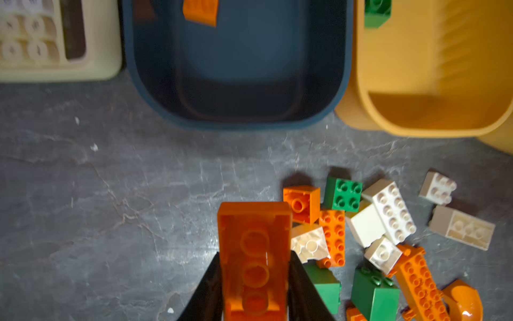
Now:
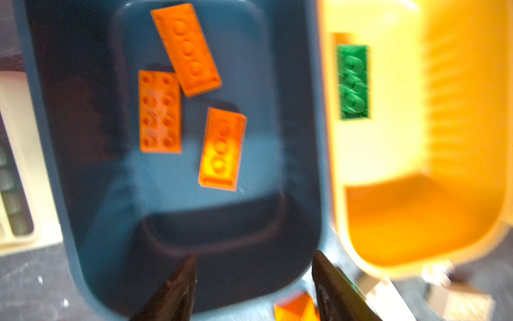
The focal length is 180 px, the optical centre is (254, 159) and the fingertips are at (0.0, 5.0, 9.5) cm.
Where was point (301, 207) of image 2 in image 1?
[321, 73]
